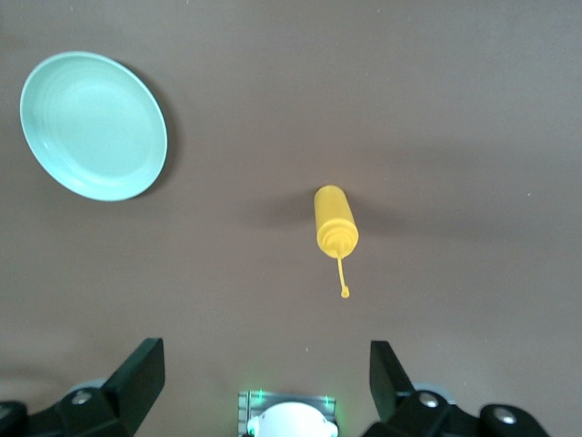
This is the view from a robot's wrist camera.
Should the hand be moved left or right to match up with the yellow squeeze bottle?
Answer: right
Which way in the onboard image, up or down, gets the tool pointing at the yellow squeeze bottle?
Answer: up
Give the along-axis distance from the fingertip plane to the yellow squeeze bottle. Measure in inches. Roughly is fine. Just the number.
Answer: 10
